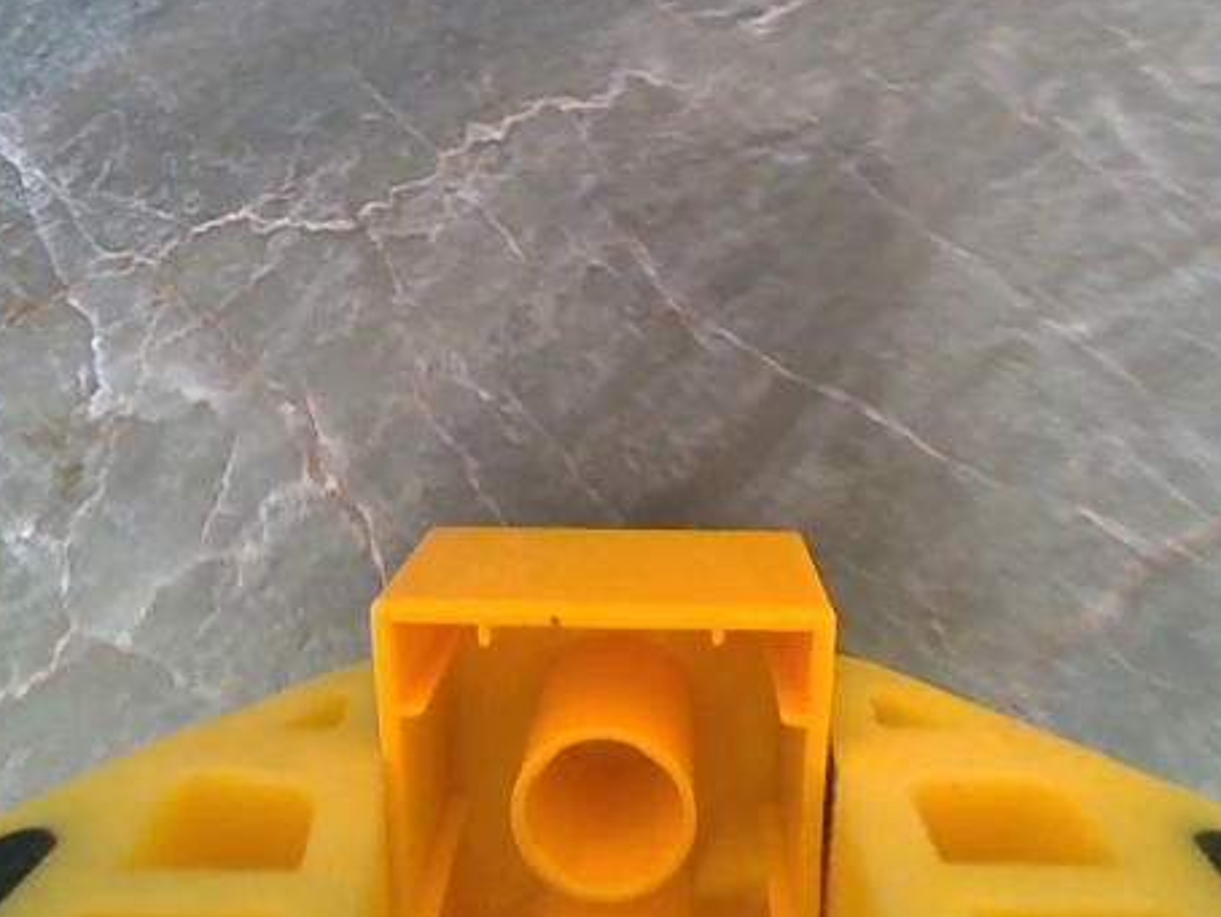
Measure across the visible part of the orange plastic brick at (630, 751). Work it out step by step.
Real span: about 3.1 cm
Endpoints: (383, 751), (826, 751)
Span in pixels = 826 - 383 = 443 px
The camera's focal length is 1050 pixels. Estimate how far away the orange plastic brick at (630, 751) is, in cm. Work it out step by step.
Depth = focal length * real span / span in pixels = 1050 * 3.1 / 443 = 7.3 cm
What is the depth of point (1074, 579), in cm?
9.9
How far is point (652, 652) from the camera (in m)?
0.083
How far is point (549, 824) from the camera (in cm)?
7.8
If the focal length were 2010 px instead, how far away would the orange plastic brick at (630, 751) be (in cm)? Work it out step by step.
Depth = focal length * real span / span in pixels = 2010 * 3.1 / 443 = 14.1 cm
